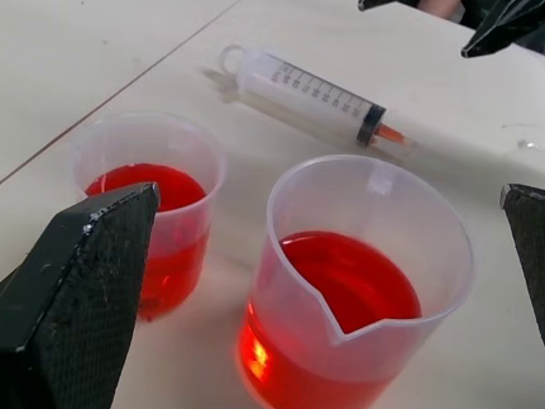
Longest visible extent of the syringe?
A: 19 cm
B: 43 cm
C: 29 cm
A: 19 cm
I want to know how far the syringe is from the camera.
A: 68 cm
B: 43 cm
B: 43 cm
camera to the small cup at column 122, row 142 distance pls
A: 27 cm
B: 104 cm
C: 53 cm
D: 14 cm
A: 27 cm
How wide do my fingers need to spread to hold the syringe?
A: 2 cm
B: 4 cm
B: 4 cm
Roughly how far is the syringe at column 267, row 79 from the small cup at column 122, row 142 in the actual scene?
A: 19 cm
B: 9 cm
C: 40 cm
A: 19 cm
